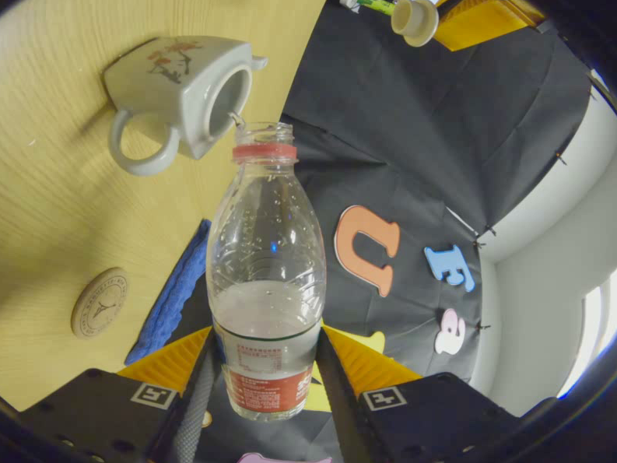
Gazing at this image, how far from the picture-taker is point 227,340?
104mm

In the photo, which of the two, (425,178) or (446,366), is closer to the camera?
(446,366)

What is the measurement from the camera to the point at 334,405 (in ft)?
0.283

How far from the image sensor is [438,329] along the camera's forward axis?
890 mm

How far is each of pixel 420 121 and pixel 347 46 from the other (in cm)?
50.6

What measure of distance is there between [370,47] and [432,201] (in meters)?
0.979

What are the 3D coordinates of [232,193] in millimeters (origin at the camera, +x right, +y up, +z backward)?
(-33, 19, -104)

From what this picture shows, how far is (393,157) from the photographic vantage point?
117.0 centimetres

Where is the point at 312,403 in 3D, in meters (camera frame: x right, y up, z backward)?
(0.033, -0.513, -0.514)

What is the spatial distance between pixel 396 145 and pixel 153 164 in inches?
48.99

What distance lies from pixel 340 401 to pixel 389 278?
85.3cm

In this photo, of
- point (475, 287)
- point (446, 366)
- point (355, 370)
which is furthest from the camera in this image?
point (475, 287)

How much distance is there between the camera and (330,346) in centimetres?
11.9

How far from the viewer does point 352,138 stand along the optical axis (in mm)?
1123

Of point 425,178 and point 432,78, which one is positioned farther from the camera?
point 425,178

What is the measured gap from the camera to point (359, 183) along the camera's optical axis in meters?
1.044

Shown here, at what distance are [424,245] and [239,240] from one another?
1.158m

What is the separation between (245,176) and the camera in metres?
0.103

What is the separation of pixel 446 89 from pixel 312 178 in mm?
747

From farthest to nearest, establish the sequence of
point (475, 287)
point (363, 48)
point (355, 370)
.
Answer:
1. point (475, 287)
2. point (363, 48)
3. point (355, 370)

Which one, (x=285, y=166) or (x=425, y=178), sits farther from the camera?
(x=425, y=178)

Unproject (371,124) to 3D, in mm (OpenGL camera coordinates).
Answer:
(313, 561, -1054)

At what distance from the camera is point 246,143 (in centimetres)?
10.1
